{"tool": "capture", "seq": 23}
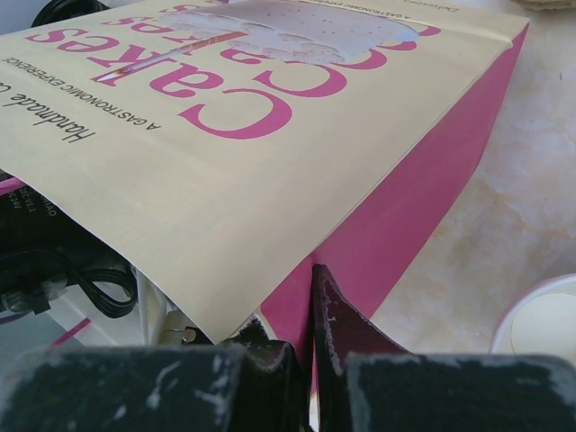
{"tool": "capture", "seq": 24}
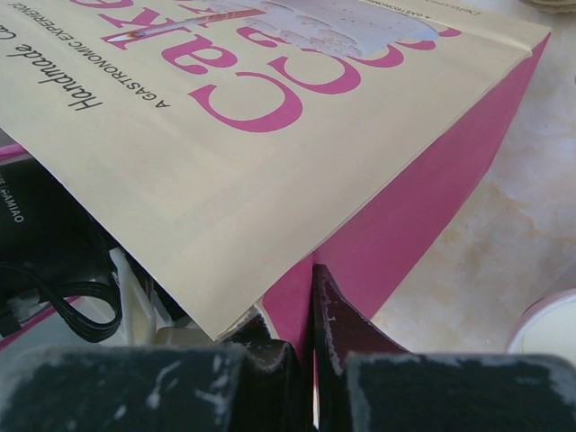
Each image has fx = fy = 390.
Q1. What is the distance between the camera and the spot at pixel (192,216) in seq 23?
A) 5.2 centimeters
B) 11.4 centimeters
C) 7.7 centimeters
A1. B

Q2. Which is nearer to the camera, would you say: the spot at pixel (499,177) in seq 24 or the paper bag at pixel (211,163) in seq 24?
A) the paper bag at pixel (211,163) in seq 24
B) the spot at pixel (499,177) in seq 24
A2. A

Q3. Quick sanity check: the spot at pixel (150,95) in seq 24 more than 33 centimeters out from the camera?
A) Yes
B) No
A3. B

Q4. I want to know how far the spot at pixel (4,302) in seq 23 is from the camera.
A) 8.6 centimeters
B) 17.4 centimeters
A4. B

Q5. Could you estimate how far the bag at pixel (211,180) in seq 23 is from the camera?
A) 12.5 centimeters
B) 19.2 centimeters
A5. A

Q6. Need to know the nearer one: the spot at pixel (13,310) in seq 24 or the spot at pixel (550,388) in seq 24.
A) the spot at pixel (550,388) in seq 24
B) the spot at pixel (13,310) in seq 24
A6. A

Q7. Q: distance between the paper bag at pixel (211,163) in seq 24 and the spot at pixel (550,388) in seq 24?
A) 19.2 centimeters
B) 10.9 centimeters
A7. B

